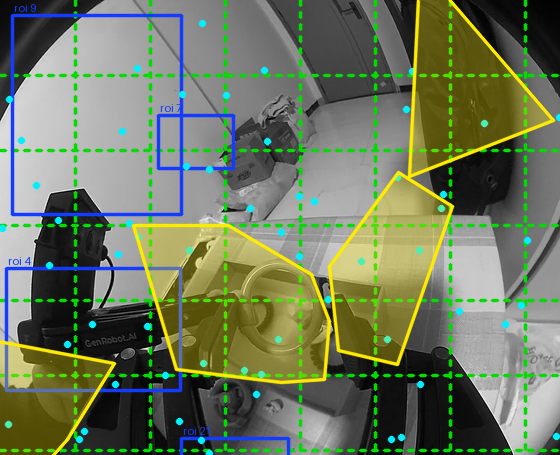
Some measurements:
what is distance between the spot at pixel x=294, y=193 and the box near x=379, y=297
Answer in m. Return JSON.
{"result_m": 1.068}

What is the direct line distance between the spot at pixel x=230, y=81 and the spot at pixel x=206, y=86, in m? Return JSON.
{"result_m": 0.226}

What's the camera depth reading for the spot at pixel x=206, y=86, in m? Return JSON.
{"result_m": 1.025}

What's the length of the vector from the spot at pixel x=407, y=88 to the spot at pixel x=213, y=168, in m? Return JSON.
{"result_m": 2.005}

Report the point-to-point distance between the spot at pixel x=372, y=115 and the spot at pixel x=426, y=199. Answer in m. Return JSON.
{"result_m": 1.101}

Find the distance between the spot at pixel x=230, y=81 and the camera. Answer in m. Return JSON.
{"result_m": 1.159}

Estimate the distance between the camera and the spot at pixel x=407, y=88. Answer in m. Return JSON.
{"result_m": 1.488}

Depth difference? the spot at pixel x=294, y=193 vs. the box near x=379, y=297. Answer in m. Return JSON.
{"result_m": 1.023}

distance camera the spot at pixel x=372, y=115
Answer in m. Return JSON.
{"result_m": 1.425}

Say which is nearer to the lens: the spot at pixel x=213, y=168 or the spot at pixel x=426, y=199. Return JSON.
{"result": "spot at pixel x=426, y=199"}

